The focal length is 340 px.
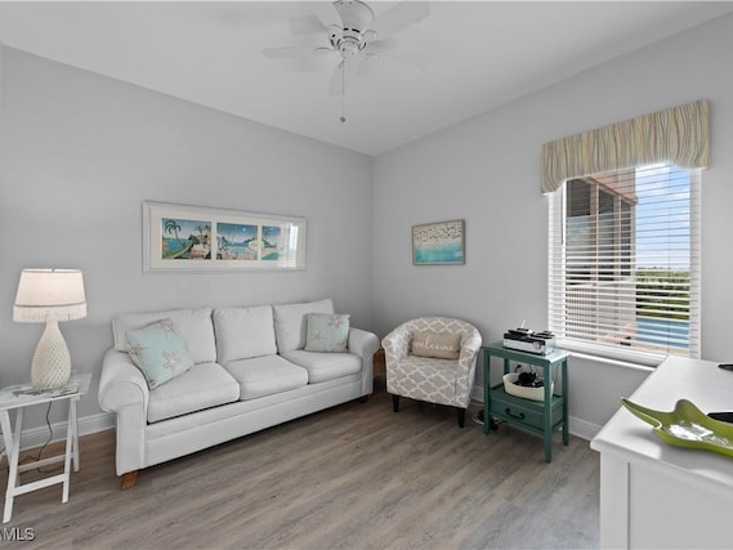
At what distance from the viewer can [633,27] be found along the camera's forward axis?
6.95 ft

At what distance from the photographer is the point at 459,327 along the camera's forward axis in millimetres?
3234

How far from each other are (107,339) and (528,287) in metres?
3.42

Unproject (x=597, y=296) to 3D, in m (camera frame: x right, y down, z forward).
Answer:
(1.71, 0.16, 2.60)

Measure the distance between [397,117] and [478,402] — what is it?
2.82 metres

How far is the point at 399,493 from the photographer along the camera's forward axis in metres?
1.98

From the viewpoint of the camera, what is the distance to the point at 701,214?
210 centimetres

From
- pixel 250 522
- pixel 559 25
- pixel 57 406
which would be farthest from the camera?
pixel 57 406

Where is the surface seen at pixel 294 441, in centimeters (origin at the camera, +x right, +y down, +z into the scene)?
(-55, 125, 256)

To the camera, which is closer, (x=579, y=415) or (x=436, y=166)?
(x=579, y=415)

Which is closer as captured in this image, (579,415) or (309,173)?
(579,415)

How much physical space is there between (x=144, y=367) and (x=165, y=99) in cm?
221

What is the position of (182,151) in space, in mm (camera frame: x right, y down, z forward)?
(-1617, -1083, 2962)

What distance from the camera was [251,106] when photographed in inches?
121

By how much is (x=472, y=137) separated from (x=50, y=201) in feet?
11.5

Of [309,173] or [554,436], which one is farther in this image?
[309,173]

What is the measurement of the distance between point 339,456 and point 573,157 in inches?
109

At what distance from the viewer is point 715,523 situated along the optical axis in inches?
29.7

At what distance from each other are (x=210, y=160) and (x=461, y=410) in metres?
3.09

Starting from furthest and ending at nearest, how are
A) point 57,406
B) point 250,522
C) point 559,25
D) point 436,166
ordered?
point 436,166
point 57,406
point 559,25
point 250,522

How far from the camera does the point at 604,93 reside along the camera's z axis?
248 cm

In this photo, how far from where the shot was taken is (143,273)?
2.79m

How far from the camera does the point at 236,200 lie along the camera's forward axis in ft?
10.8
